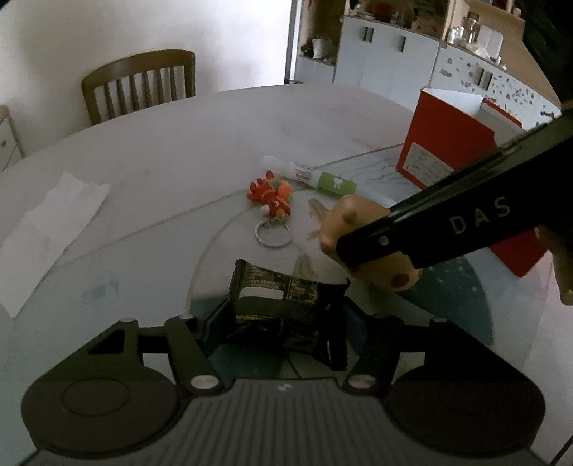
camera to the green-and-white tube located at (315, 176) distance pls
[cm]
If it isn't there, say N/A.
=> Estimated at 24.7 cm.
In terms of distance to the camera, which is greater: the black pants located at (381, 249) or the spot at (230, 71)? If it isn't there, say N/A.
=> N/A
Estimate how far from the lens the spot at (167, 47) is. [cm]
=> Estimated at 77.8 cm.
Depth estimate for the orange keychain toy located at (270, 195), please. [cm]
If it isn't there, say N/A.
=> I'd estimate 22.9 cm.
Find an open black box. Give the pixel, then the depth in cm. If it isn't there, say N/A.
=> N/A
